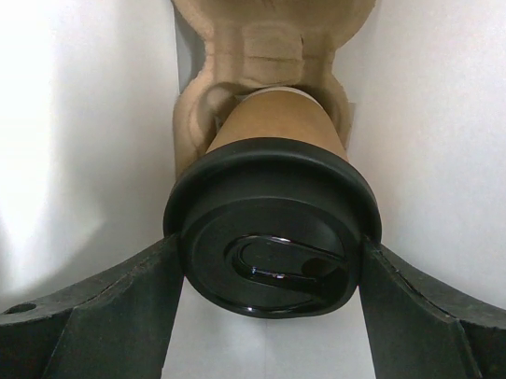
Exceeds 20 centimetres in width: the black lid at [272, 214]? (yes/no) No
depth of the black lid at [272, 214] 0.126 metres
